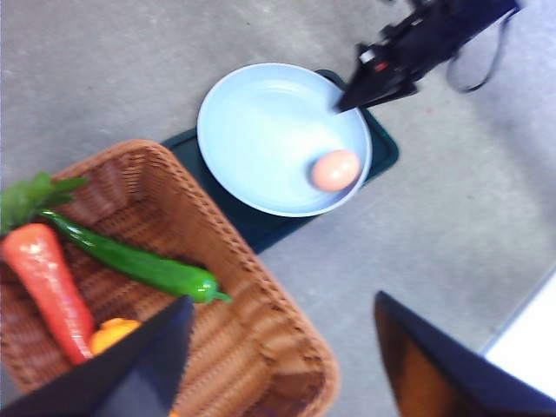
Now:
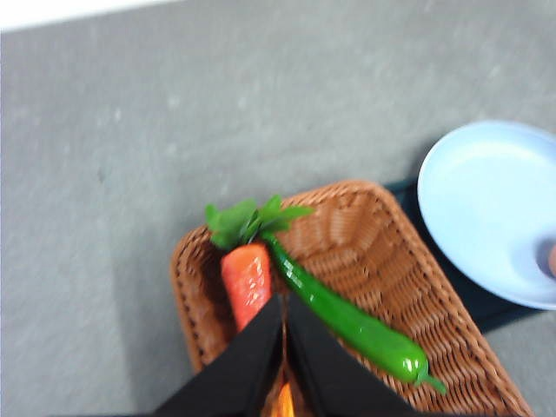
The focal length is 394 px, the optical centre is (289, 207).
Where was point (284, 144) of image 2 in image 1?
[65, 111]
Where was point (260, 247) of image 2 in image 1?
[38, 225]
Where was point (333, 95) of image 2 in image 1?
[110, 50]
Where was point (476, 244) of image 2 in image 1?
[258, 175]
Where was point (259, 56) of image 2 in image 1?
[20, 17]
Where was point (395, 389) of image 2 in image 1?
[199, 310]
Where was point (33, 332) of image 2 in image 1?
out of view
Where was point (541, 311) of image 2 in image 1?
[312, 217]
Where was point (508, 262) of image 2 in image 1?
[284, 185]
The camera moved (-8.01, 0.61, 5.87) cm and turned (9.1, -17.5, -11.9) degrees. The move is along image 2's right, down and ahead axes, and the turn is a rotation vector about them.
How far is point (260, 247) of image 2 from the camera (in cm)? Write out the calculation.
Same point in image 1: (38, 225)
Lens distortion: small
Without the rotation = (38, 225) rotated by (-9.1, 17.5, 11.9) degrees = (177, 247)
Shift in x = 177 − 260 = -83 px
Pixels from centre = 177 − 289 = -112 px
Depth = (focal length × move right − pixels from centre × move ahead) / shift = (394 × (-8.01) − (-112) × 5.87) / (-83) = (-3155.94 − (-657.44)) / (-83) = -2498.5 / (-83) = 30.1 cm
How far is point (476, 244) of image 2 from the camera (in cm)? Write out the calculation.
Same point in image 1: (258, 175)
Lens distortion: small
Without the rotation = (258, 175) rotated by (-9.1, 17.5, 11.9) degrees = (380, 245)
Shift in x = 380 − 476 = -96 px
Pixels from centre = 380 − 289 = 91 px
Depth = (focal length × move right − pixels from centre × move ahead) / shift = (394 × (-8.01) − 91 × 5.87) / (-96) = (-3155.94 − 534.17) / (-96) = -3690.11 / (-96) = 38.4 cm
